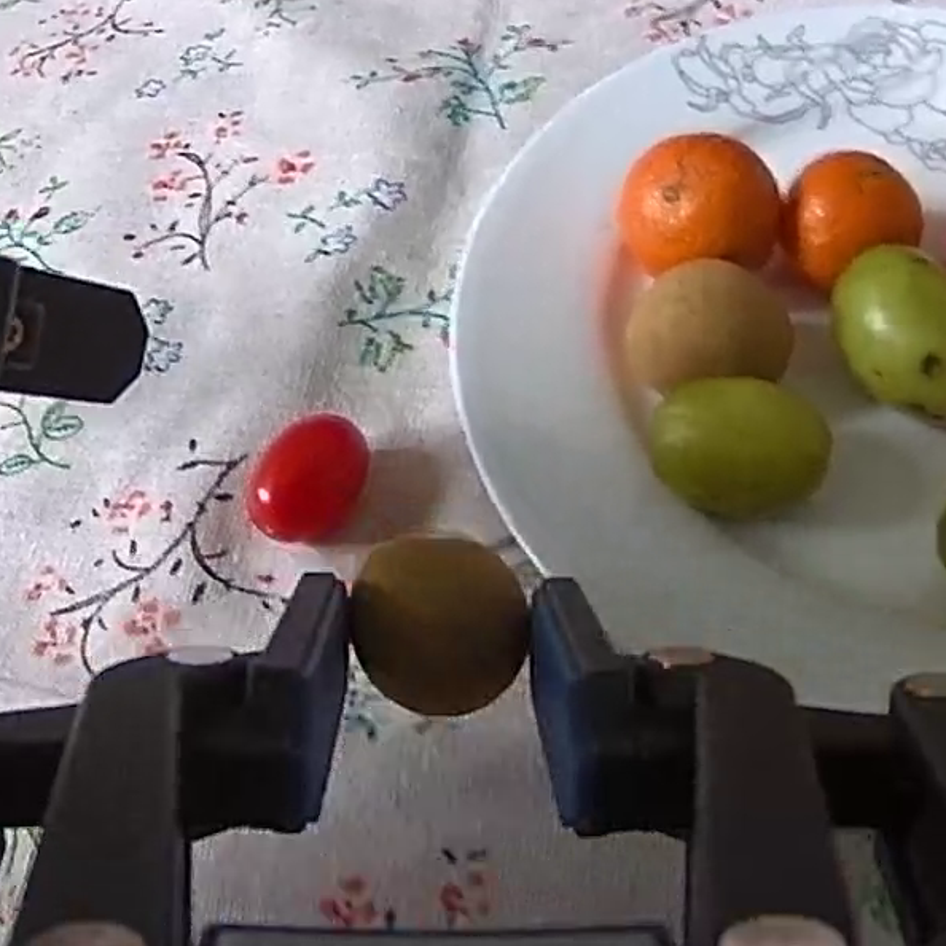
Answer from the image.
**If the robot picked up the brown kiwi-like fruit at (x=433, y=602), which horizontal direction would it need to carry it to reach the white plate at (x=841, y=594)?
A: right
B: left**
A

**Is the small red oval fruit at (x=309, y=473) narrow enough to fit in a gripper that opens to 0.04 m?
A: No
B: Yes**
B

**In the picture, would the white plate at (x=841, y=594) be moved right or left to get to the small red oval fruit at (x=309, y=473)?
A: right
B: left**
B

**to bring the brown kiwi-like fruit at (x=433, y=602) to the small red oval fruit at (x=309, y=473), closer to camera or farther from camera?
A: closer
B: farther**
B

